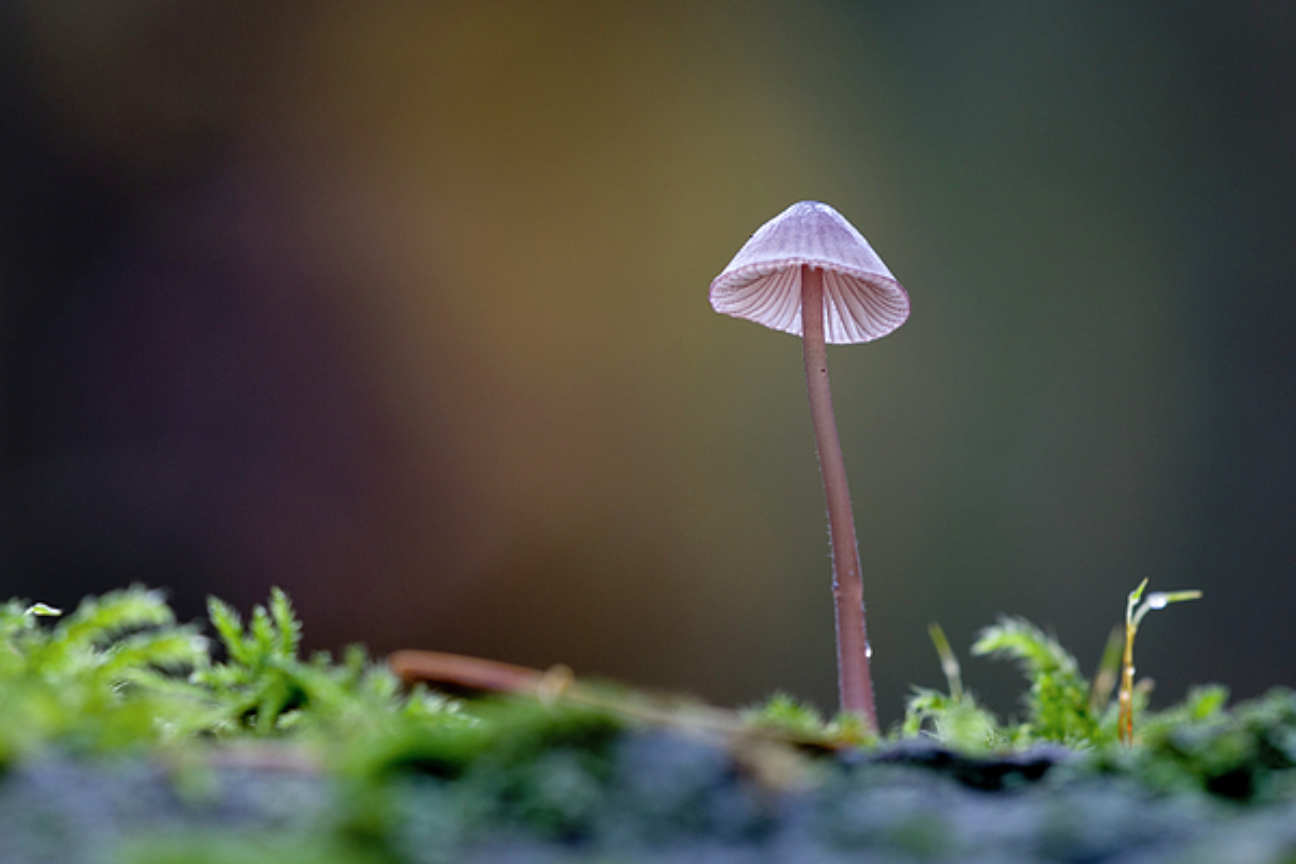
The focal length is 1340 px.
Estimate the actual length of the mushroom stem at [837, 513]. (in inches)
1.3in
